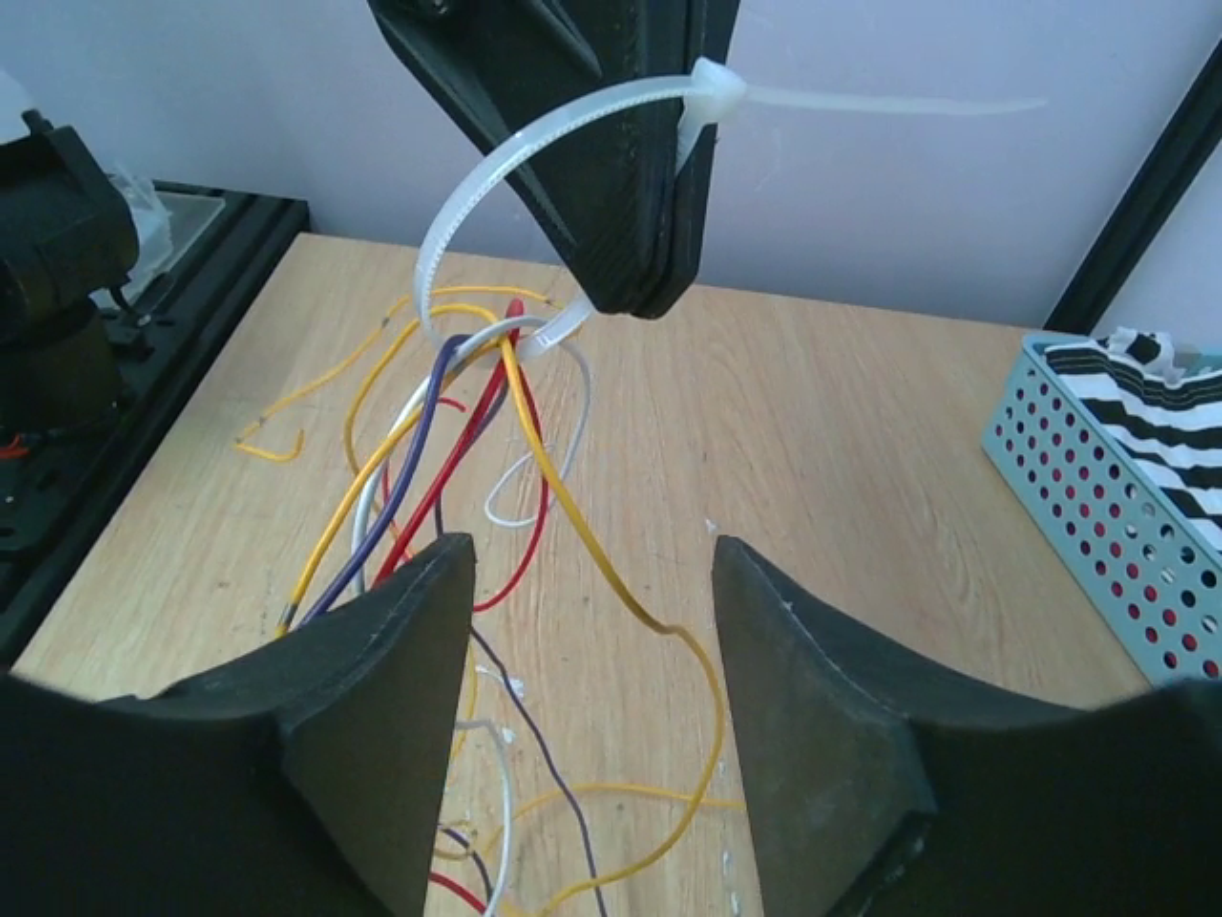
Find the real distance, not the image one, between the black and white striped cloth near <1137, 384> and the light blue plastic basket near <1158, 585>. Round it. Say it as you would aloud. sixteen centimetres
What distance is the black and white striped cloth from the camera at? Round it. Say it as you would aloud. forty-eight centimetres
